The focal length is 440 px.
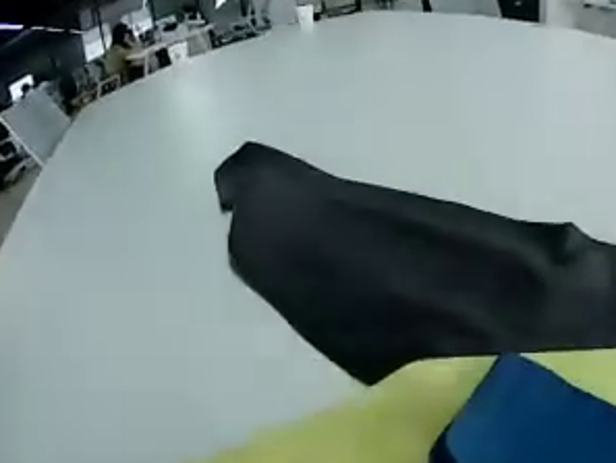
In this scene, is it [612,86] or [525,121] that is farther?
[612,86]

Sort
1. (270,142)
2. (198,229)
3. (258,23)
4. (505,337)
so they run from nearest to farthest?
1. (505,337)
2. (198,229)
3. (270,142)
4. (258,23)

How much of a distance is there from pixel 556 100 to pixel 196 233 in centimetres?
38.6

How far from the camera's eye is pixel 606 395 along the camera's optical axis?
12.7 cm

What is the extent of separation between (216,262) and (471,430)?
0.615 feet

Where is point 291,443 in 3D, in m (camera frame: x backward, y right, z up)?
(-0.153, -0.010, -0.079)

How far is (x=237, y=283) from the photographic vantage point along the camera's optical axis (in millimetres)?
250

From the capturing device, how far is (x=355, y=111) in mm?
463

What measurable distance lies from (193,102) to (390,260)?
0.587 m

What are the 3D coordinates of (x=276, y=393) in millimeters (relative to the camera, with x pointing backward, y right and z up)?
(-177, -16, -67)

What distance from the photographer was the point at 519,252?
0.678 ft

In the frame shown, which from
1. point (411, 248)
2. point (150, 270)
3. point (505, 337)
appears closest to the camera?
point (505, 337)

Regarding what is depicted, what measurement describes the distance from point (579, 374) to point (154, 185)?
1.303 ft

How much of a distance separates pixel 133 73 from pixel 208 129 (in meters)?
4.560

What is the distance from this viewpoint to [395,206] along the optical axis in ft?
0.894

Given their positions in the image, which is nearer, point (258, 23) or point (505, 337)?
point (505, 337)

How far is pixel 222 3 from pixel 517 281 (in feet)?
21.481

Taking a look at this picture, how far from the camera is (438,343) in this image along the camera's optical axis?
0.564 feet

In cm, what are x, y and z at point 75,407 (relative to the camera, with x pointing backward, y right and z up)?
(-20.0, -13.3, -8.5)

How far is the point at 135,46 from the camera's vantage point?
4.296m

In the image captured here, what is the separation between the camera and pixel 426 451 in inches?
5.33

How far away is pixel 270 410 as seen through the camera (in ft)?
0.561

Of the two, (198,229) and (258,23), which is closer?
(198,229)
